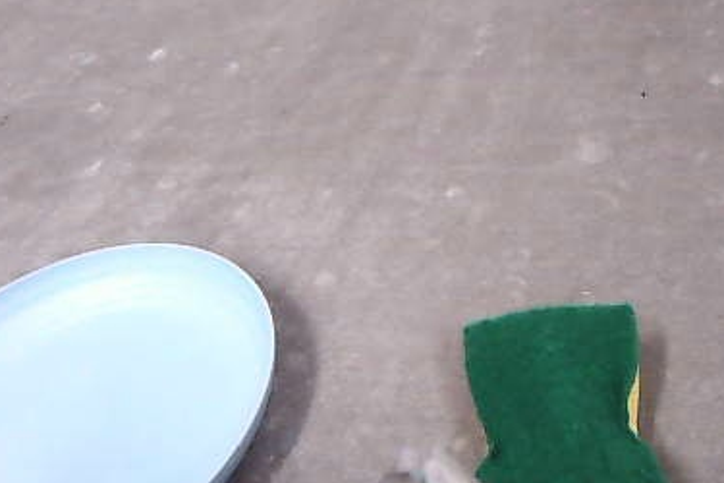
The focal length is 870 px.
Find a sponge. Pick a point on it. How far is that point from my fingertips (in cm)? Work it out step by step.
Where the fingertips would meet: pixel (424, 480), depth ≈ 13.4 cm
Sponge: pixel (568, 433), depth ≈ 30.2 cm
Forward = object depth − fingertip depth = 30.2 − 13.4 = 16.8 cm
Right of the fingertips ≈ 5.0 cm
Down from the fingertips ≈ 1.6 cm
Distance = √(forward² + right² + down²) = √(16.8² + 5.0² + 1.6²) = 17.6 cm
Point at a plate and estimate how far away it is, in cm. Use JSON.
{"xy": [53, 420], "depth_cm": 40.6}
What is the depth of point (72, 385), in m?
0.419
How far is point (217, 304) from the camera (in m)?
0.425
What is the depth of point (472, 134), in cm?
49.9
